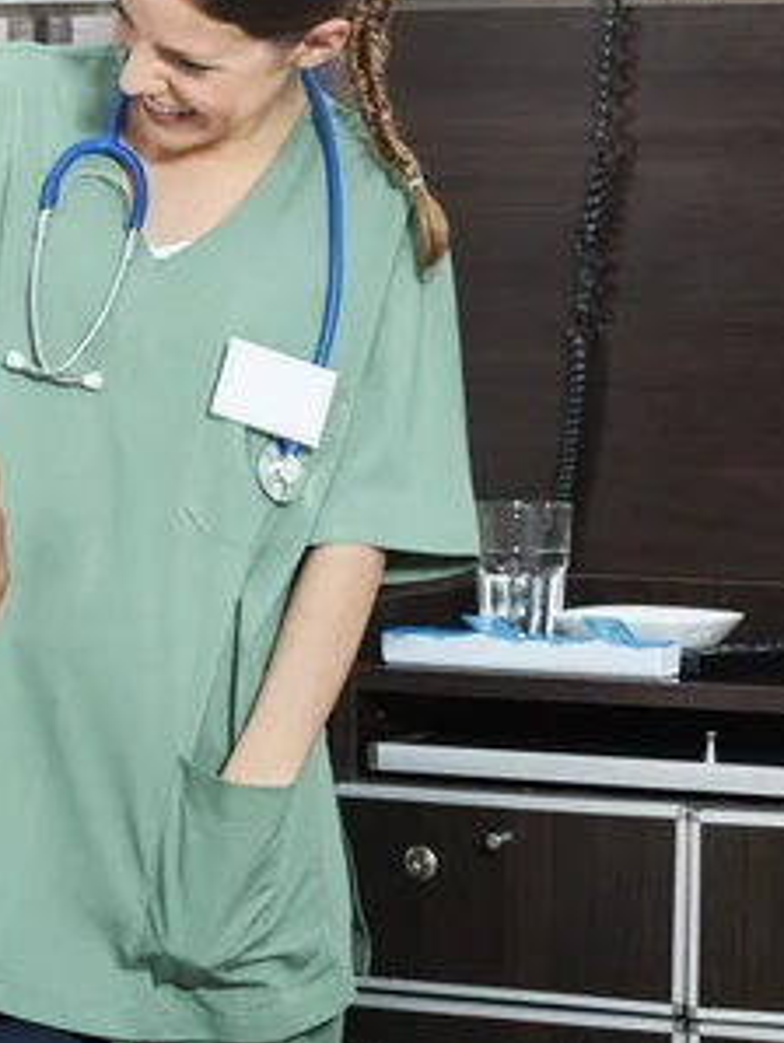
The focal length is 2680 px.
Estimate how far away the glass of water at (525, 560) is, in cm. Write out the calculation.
Endpoints: (525, 500), (525, 635)
Actual size ≈ 14.2 cm
Size in the image = 635 − 500 = 135 px
Distance from the camera = focal length × actual size / size in the image = 2680 × 14.2 / 135 = 281.9 cm
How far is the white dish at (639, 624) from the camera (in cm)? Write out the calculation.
Endpoints: (557, 619), (734, 630)
Actual size ≈ 18.6 cm
Size in the image = √((734 − 557)² + (630 − 619)²) = 177 px
Distance from the camera = focal length × actual size / size in the image = 2680 × 18.6 / 177 = 281.6 cm
